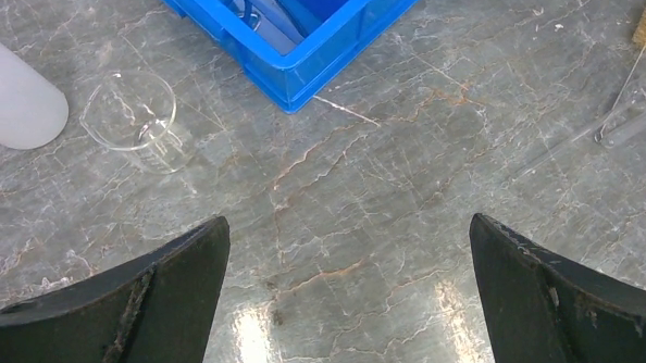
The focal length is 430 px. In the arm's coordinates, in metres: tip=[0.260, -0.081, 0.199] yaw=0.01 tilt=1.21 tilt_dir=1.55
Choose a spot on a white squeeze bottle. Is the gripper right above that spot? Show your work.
White squeeze bottle: pixel (33, 104)
Where the gripper would land: (333, 277)
Gap right in the image ≈ -0.219 m
Gap up in the image ≈ 0.115 m
Image right, in the arm's axes = (cos(yaw), sin(yaw)) = (cos(0.01), sin(0.01)) = (1.000, 0.010)
Image up, in the arm's axes = (-sin(yaw), cos(yaw)) = (-0.010, 1.000)
Move = gap right * image right + gap up * image up = -0.219 * (1.000, 0.010) + 0.115 * (-0.010, 1.000) = (-0.220, 0.113) m
Goal = tip + move = (0.260, -0.081) + (-0.220, 0.113) = (0.040, 0.032) m
Length of the move = sqrt((-0.220)^2 + 0.113^2) = 0.247 m
Lined up (within 0.02 m)? 0.247 >= 0.02, so no
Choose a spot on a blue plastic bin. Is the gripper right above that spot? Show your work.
Blue plastic bin: pixel (337, 17)
Where the gripper would land: (333, 277)
Gap right in the image ≈ -0.002 m
Gap up in the image ≈ 0.167 m
Image right, in the arm's axes = (cos(yaw), sin(yaw)) = (cos(0.01), sin(0.01)) = (1.000, 0.010)
Image up, in the arm's axes = (-sin(yaw), cos(yaw)) = (-0.010, 1.000)
Move = gap right * image right + gap up * image up = -0.002 * (1.000, 0.010) + 0.167 * (-0.010, 1.000) = (-0.004, 0.167) m
Goal = tip + move = (0.260, -0.081) + (-0.004, 0.167) = (0.256, 0.086) m
Length of the move = sqrt((-0.004)^2 + 0.167^2) = 0.167 m
Lined up (within 0.02 m)? 0.167 >= 0.02, so no
